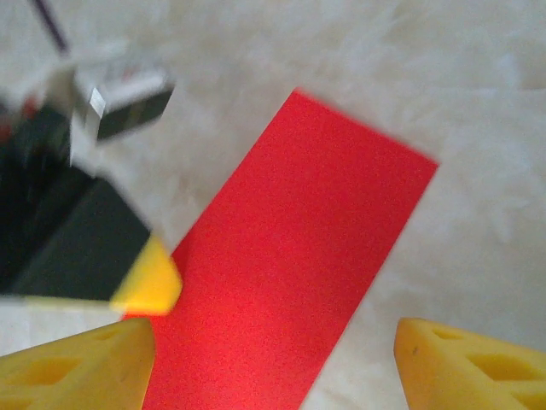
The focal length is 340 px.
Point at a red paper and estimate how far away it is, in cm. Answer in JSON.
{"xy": [281, 258], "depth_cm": 19.6}
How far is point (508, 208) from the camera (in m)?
0.172
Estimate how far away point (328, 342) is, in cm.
17.5
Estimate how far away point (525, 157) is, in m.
0.178
